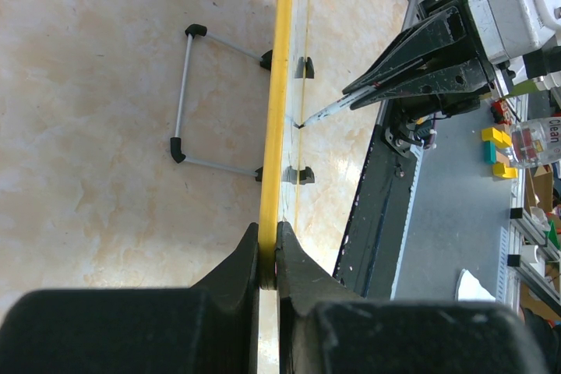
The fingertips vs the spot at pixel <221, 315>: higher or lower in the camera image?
Higher

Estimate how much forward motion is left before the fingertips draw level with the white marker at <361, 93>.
7.3 in

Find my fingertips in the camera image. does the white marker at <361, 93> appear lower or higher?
Higher

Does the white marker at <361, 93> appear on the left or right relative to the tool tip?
Right

